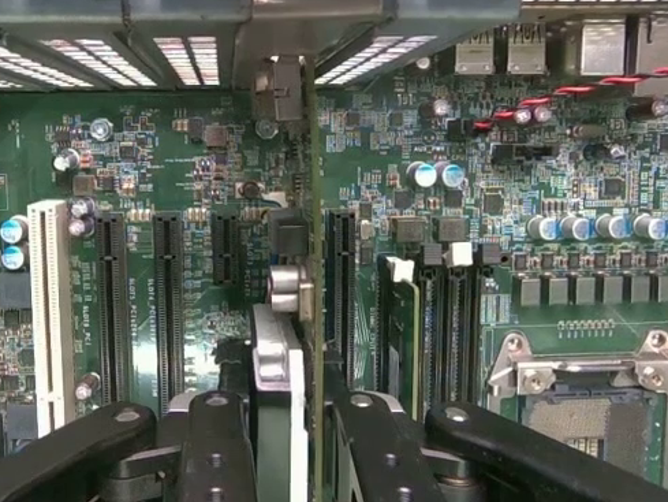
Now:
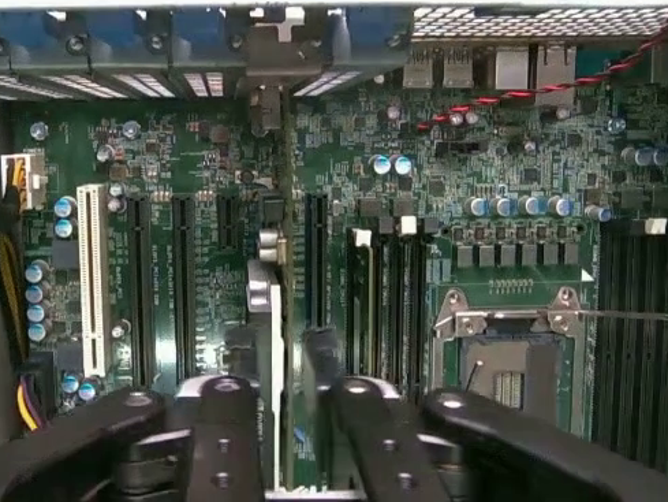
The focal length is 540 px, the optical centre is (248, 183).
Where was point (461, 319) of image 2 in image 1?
[524, 371]
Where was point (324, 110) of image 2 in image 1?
[350, 103]
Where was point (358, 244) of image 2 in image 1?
[397, 278]
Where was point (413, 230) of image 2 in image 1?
[468, 261]
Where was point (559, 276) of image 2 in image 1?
[648, 317]
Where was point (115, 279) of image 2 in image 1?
[81, 321]
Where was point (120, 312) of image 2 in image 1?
[88, 363]
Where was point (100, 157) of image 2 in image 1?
[59, 166]
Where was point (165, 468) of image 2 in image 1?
on the gripper
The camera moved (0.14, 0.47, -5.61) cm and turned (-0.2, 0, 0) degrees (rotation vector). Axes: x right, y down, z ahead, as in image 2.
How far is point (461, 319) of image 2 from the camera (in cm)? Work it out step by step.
Match in image 1: (524, 371)
Lens distortion: small
Without the rotation = (524, 371) rotated by (0.2, 0, 0) degrees = (524, 369)
Disparity in x = 524 - 461 = 63 px
Pixels from centre = 524 - 248 = 276 px
Depth = (focal length * move right - pixels from centre * move ahead) / disparity = (540 * 0.14 - 276 * (-5.61)) / 63 = (75.6 - (-1548.36)) / 63 = 1623.96 / 63 = 25.8 cm
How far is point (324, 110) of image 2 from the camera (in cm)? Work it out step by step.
Match in image 1: (350, 103)
Lens distortion: small
Without the rotation = (350, 103) rotated by (0.2, 0, 0) degrees = (350, 101)
Disparity in x = 350 - 324 = 26 px
Pixels from centre = 350 - 248 = 102 px
Depth = (focal length * move right - pixels from centre * move ahead) / disparity = (540 * 0.14 - 102 * (-5.61)) / 26 = (75.6 - (-572.22)) / 26 = 647.82 / 26 = 24.9 cm
